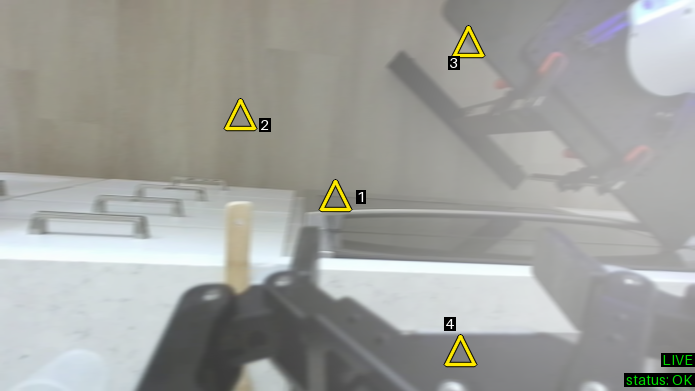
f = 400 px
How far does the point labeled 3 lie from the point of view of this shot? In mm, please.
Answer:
632
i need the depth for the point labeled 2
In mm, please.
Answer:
1329
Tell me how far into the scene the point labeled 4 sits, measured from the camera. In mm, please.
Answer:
90
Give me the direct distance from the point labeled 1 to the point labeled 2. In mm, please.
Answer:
474
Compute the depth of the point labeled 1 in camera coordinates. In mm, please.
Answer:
1115
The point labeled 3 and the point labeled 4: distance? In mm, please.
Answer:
631
